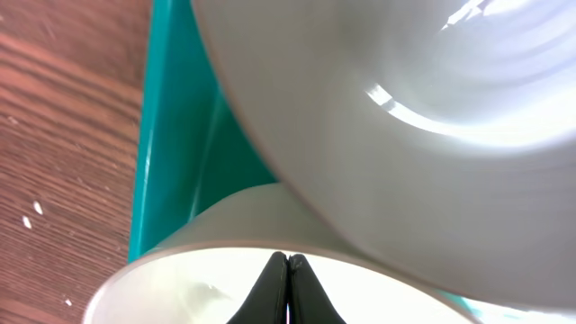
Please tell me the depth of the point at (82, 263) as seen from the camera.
From the look of it, the point at (82, 263) is 5.8 in from the camera.
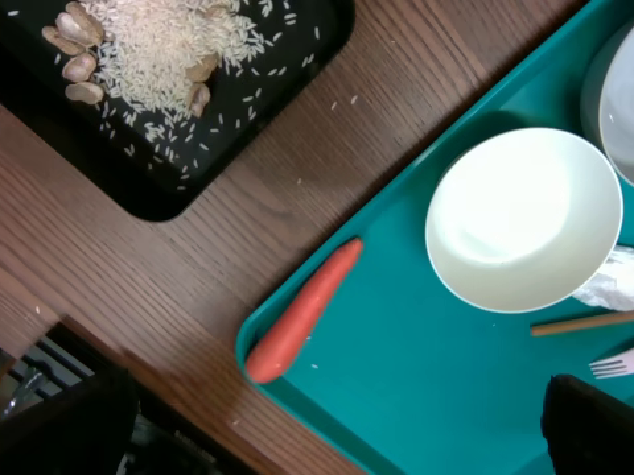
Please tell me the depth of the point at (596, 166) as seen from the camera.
From the look of it, the point at (596, 166) is 9.5 in from the camera.
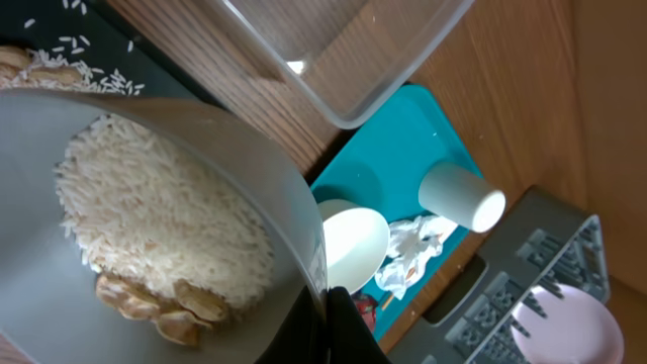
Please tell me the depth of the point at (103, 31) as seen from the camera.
From the look of it, the point at (103, 31) is 8.4 in from the camera.
